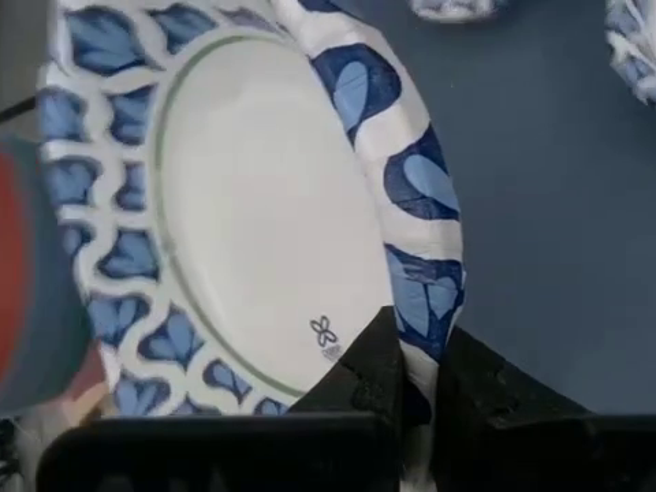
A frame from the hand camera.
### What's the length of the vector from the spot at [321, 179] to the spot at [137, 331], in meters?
0.096

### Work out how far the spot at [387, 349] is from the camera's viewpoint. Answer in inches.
3.1

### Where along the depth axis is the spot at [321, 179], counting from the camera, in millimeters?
137

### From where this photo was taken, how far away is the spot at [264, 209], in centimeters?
15.8

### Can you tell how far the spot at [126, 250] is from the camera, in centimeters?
17.7

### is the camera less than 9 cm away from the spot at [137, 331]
No

